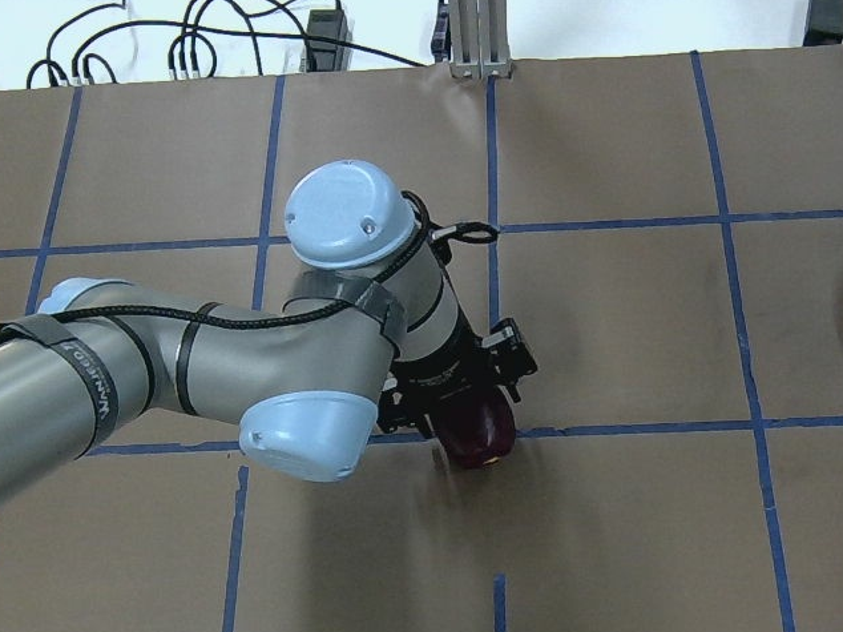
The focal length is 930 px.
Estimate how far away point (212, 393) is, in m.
0.571
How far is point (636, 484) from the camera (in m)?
0.857
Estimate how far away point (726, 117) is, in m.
1.030
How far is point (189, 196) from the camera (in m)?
1.031
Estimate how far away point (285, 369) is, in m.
0.556
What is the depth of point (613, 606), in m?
0.810
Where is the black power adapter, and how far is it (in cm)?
(321, 56), 116.9 cm
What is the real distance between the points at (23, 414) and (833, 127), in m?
0.889
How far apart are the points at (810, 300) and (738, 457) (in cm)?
19.2
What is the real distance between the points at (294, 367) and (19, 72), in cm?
93.4
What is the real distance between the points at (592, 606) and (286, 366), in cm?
38.0
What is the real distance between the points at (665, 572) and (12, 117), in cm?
91.0
